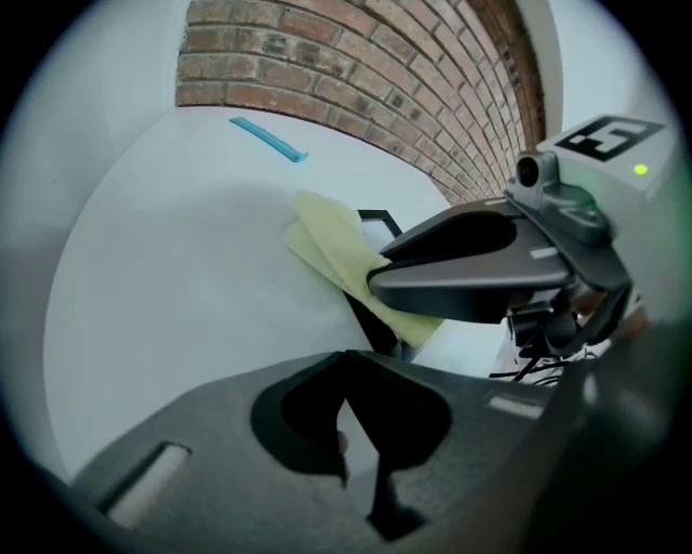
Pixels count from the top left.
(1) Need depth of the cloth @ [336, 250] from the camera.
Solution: Looks like 4.4in.
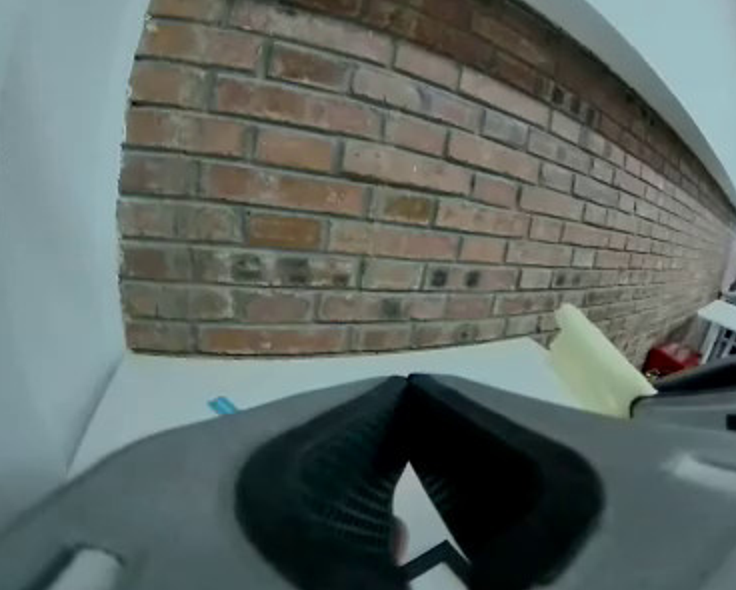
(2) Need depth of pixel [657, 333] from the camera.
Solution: Looks like 44.3in.
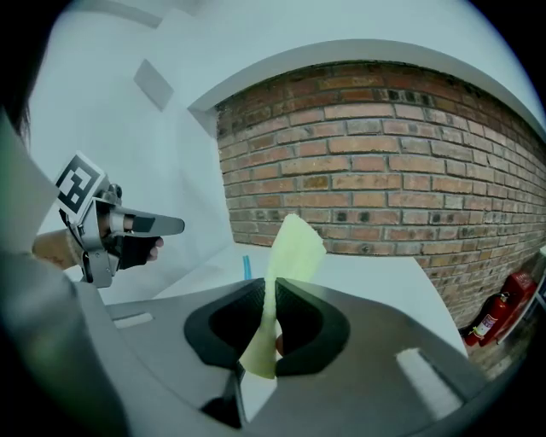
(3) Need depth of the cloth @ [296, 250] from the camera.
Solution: Looks like 5.1in.
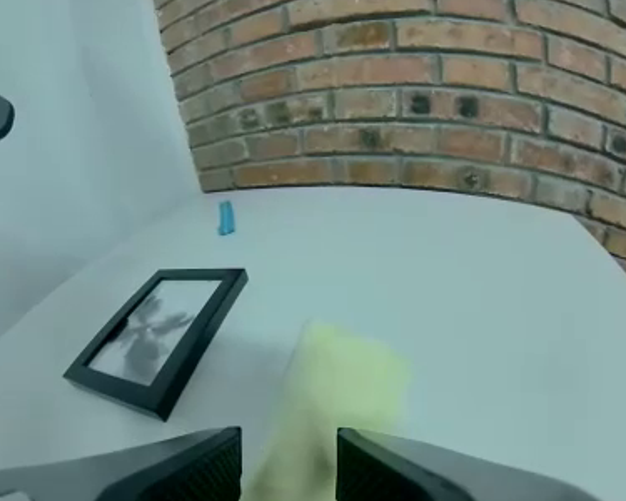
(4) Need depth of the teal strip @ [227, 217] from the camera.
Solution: Looks like 15.9in.
